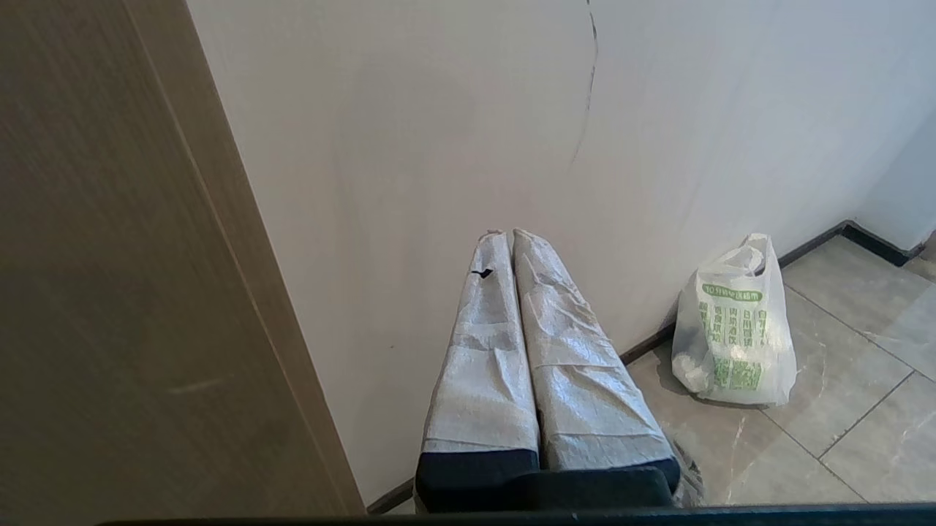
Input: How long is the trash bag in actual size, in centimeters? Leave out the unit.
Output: 31.9
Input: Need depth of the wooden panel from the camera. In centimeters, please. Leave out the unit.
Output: 17.3
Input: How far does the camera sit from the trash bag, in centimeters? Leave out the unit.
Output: 97.9
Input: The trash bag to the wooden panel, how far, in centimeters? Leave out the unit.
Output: 106.0
